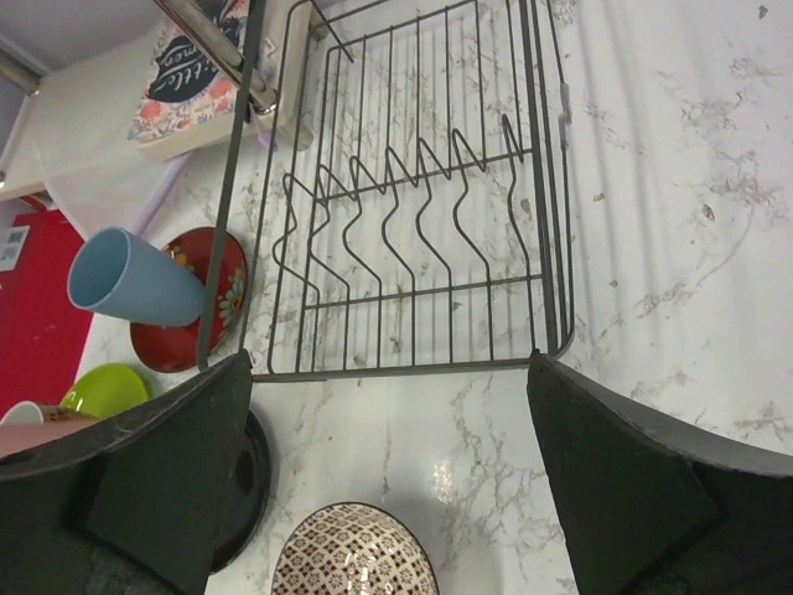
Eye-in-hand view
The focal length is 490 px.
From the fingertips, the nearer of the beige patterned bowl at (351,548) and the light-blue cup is the beige patterned bowl.
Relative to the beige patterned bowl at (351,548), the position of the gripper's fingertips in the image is higher.
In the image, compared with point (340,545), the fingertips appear higher.
